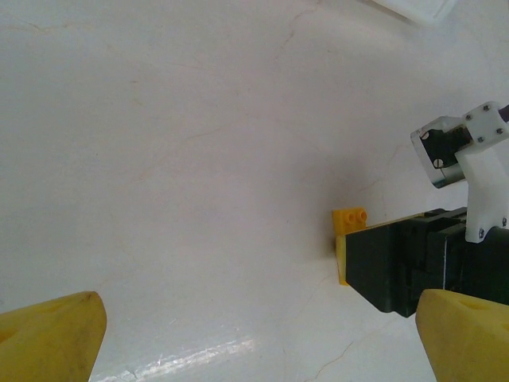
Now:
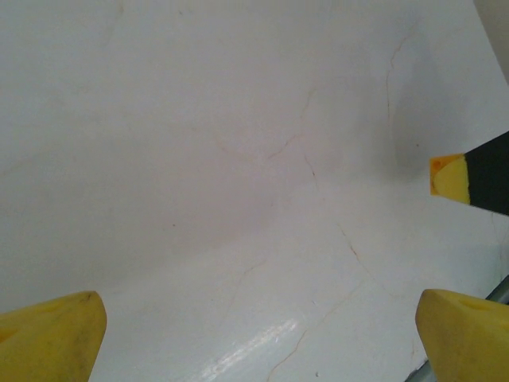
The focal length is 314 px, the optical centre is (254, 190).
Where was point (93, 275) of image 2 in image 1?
[227, 242]
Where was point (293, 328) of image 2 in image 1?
[343, 337]
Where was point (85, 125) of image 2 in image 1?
[249, 118]
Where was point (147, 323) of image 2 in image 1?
[252, 295]
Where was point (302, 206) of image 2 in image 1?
hidden
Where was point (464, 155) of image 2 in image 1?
moved
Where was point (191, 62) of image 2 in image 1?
[327, 93]
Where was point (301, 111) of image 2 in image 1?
[388, 160]
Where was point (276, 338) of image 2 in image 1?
[331, 341]
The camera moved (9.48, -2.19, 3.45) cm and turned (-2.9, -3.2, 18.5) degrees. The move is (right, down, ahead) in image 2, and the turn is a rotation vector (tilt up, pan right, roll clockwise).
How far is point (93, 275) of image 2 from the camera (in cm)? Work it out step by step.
In image 1: (227, 242)
Lens distortion: small
Without the rotation = (227, 242) rotated by (2.9, 3.2, -18.5) degrees = (260, 229)
Disparity in x = 260 - 93 = 167 px
Pixels from centre = 260 - 254 = 6 px
Depth = (focal length · move right - pixels from centre · move ahead) / disparity = (314 · 9.48 - 6 · 3.45) / 167 = (2976.72 - 20.7) / 167 = 2956.02 / 167 = 17.7 cm
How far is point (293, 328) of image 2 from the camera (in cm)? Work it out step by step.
In image 1: (343, 337)
Lens distortion: small
Without the rotation = (343, 337) rotated by (2.9, 3.2, -18.5) degrees = (400, 283)
Disparity in x = 400 - 293 = 107 px
Pixels from centre = 400 - 254 = 146 px
Depth = (focal length · move right - pixels from centre · move ahead) / disparity = (314 · 9.48 - 146 · 3.45) / 107 = (2976.72 - 503.7) / 107 = 2473.02 / 107 = 23.1 cm
